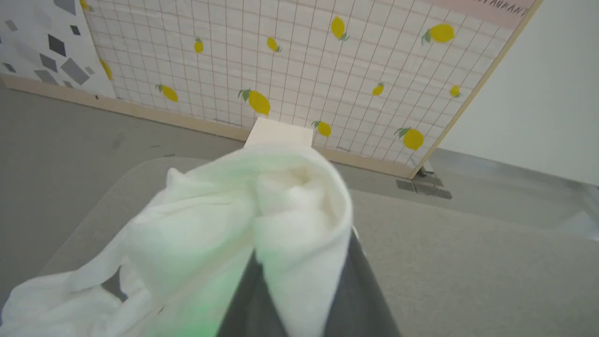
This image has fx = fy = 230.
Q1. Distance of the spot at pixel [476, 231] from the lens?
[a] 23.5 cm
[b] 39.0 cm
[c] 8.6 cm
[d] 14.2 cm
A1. [b]

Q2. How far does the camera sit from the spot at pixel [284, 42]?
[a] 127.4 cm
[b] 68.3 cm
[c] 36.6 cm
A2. [b]

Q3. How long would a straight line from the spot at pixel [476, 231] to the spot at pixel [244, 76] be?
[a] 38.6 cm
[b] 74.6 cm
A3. [b]

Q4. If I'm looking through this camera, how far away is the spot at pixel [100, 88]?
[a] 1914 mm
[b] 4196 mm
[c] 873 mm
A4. [c]

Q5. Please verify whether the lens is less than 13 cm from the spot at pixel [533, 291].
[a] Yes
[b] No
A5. [b]

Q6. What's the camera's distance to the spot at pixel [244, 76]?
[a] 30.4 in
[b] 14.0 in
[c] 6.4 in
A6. [a]

